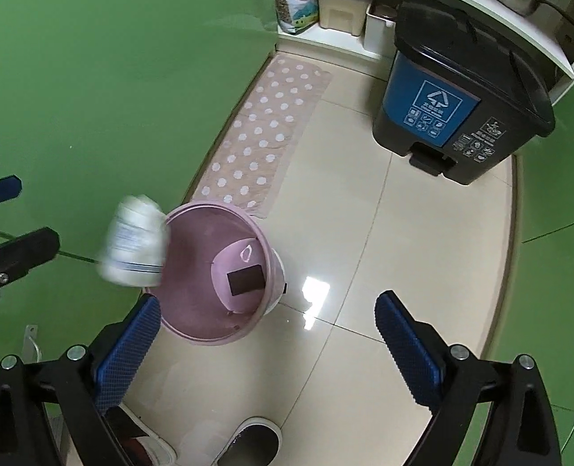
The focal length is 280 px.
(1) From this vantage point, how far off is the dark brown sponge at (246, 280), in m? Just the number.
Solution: 0.55
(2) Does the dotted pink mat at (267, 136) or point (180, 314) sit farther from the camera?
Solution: dotted pink mat at (267, 136)
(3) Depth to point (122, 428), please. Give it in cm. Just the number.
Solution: 49
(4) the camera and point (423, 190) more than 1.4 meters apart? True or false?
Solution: false
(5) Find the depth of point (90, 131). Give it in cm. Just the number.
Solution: 29
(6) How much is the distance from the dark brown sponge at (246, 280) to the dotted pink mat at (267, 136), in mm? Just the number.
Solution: 419
